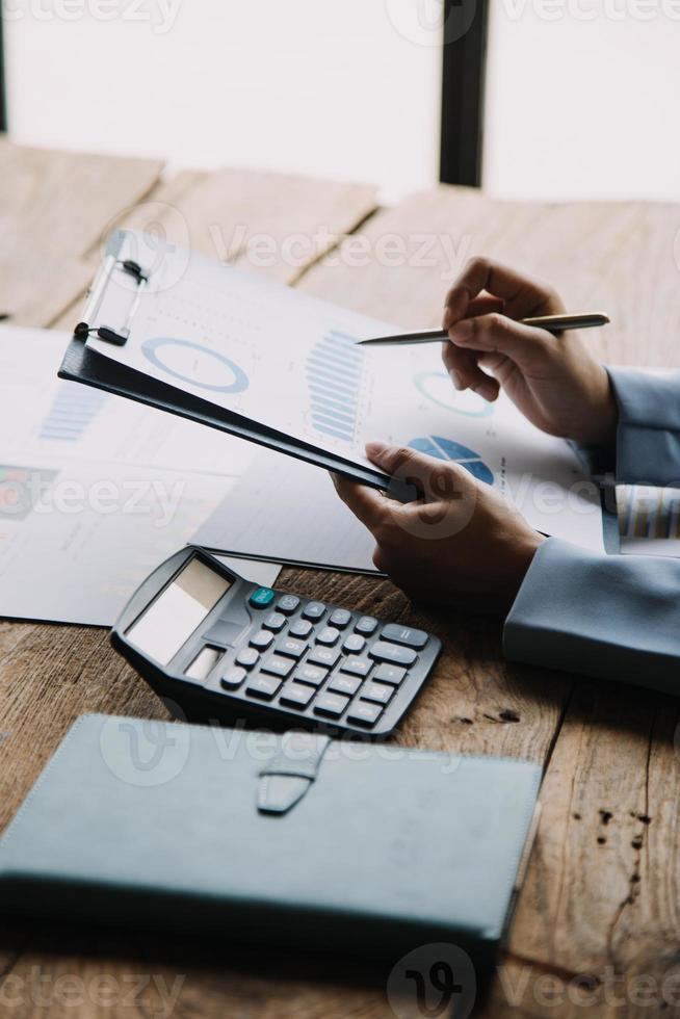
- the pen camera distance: 95.5cm.
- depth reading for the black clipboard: 78.3cm.
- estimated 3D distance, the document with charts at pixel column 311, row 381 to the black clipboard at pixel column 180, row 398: 11.2cm.
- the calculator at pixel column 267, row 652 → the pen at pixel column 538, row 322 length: 31.7cm.
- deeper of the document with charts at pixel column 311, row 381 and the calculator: The document with charts.
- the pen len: 14.7cm.
